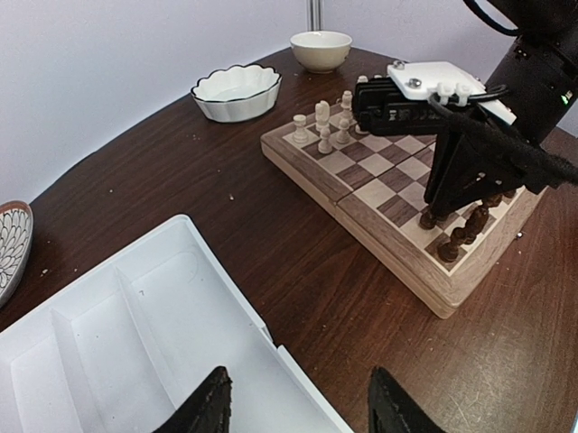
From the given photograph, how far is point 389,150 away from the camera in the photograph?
328mm

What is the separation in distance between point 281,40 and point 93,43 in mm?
444

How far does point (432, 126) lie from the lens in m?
0.154

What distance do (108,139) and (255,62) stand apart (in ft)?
1.122

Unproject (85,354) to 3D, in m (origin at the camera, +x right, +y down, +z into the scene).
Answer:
(-0.192, 0.117, 0.213)

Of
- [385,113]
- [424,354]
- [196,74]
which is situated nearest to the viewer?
[385,113]

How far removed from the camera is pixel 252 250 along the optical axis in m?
0.284

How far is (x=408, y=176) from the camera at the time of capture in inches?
11.81

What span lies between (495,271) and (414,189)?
0.117 metres

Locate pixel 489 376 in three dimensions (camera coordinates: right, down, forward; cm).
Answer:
(15.6, 12.2, 19.1)

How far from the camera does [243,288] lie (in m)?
0.259

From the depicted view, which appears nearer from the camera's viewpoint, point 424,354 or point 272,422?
point 272,422

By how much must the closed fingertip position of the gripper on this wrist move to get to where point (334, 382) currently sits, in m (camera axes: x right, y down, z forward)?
(0.027, 0.064, 0.111)

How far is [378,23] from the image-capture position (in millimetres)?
603

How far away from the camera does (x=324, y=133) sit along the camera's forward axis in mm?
312

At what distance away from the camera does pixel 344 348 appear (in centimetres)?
22.0

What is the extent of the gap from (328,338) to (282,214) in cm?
13.6

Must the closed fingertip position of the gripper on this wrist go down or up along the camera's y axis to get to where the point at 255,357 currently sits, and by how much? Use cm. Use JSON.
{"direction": "down", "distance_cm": 4.8}

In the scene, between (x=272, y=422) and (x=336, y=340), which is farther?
(x=336, y=340)

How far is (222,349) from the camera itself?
220 millimetres

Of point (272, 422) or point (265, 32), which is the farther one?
point (265, 32)

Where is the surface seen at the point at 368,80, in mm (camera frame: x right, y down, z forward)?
(39, -79, 151)

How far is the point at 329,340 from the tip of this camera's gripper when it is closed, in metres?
0.140

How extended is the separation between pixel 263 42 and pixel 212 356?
658 millimetres

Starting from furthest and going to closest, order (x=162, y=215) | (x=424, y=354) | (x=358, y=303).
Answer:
(x=162, y=215), (x=358, y=303), (x=424, y=354)

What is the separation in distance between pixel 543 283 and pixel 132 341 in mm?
394

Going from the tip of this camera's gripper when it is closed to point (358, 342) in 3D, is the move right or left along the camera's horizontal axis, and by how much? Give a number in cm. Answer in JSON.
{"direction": "right", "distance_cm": 4.6}
